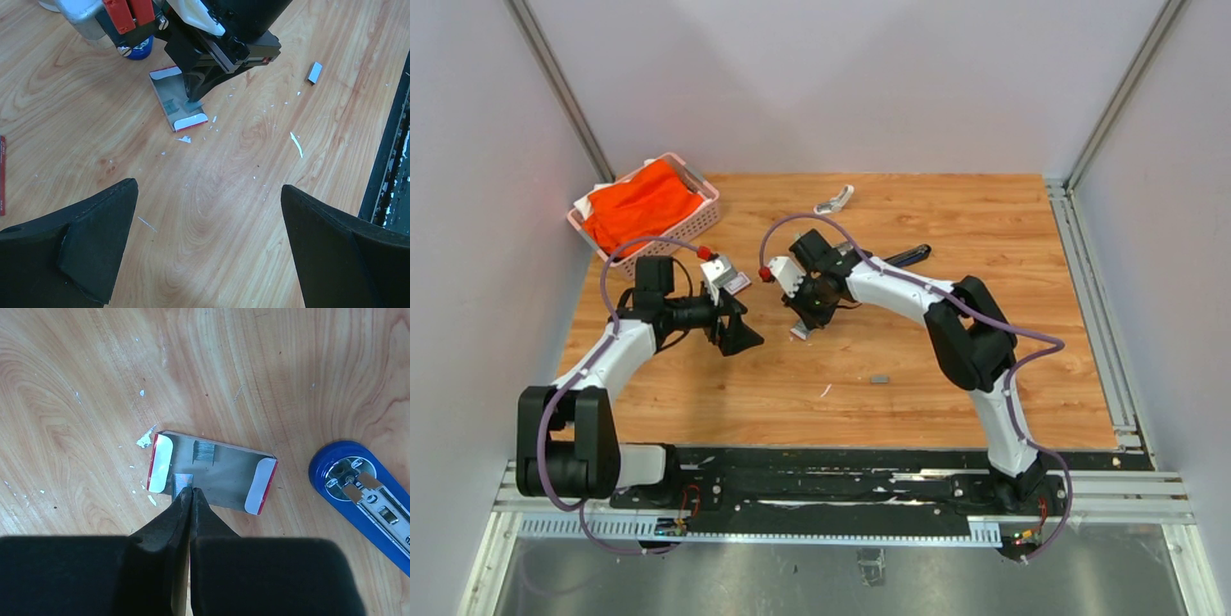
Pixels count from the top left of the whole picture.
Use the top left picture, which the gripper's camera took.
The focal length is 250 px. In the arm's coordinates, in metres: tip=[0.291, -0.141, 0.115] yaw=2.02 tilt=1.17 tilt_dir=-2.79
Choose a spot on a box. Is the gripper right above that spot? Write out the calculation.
Box: pixel (178, 102)
Spot straight below the gripper: (182, 204)
Gap right in the picture ≈ -0.011 m
Gap up in the picture ≈ 0.108 m
Picture right, in the arm's axes = (cos(yaw), sin(yaw)) = (cos(2.02), sin(2.02)) = (-0.434, 0.901)
Picture up, in the arm's axes = (-sin(yaw), cos(yaw)) = (-0.901, -0.434)
Move = gap right · picture right + gap up · picture up = -0.011 · (-0.434, 0.901) + 0.108 · (-0.901, -0.434) = (-0.093, -0.057) m
Target = tip + move = (0.291, -0.141) + (-0.093, -0.057) = (0.198, -0.198) m
Distance to move = √((-0.093)² + (-0.057)²) = 0.109 m
Lined up (within 0.02 m)? 0.109 ≥ 0.02, so no
